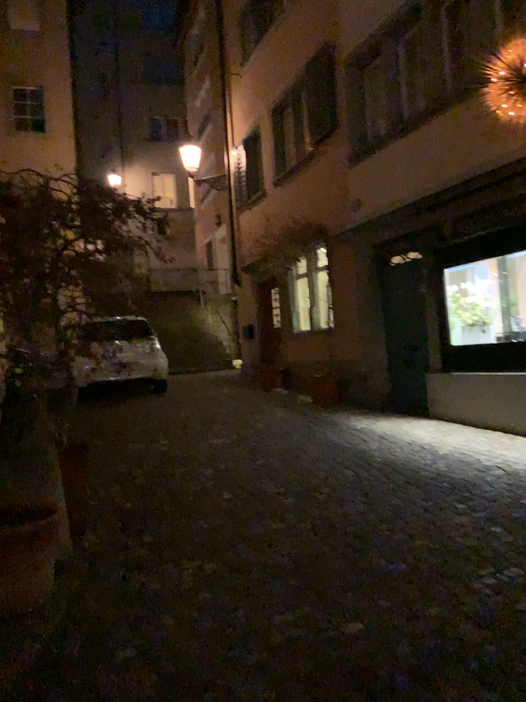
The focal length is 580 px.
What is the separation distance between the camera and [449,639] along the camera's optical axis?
237cm

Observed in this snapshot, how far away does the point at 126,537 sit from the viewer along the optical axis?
382 centimetres

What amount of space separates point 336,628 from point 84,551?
1.74 meters

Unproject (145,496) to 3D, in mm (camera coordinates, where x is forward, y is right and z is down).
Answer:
(4723, -946, 1240)

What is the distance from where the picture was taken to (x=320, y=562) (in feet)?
10.5

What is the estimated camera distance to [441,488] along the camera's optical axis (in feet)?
14.1

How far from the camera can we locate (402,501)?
4098mm

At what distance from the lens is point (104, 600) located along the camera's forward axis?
2.92 meters

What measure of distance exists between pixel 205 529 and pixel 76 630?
4.39 ft

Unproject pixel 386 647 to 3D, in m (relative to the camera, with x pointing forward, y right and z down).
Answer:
(2.36, 0.50, 1.23)

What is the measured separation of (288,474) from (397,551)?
178 cm

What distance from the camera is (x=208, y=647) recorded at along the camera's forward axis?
247cm

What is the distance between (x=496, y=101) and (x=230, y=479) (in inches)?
147

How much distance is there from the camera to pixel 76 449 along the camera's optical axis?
382cm

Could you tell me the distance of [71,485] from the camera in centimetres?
373

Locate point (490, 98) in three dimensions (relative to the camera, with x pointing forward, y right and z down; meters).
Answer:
(4.60, 1.81, -1.93)
